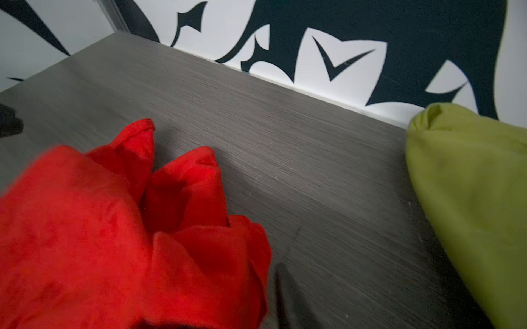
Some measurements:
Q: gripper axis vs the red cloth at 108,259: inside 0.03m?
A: no
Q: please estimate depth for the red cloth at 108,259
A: approx. 0.100m
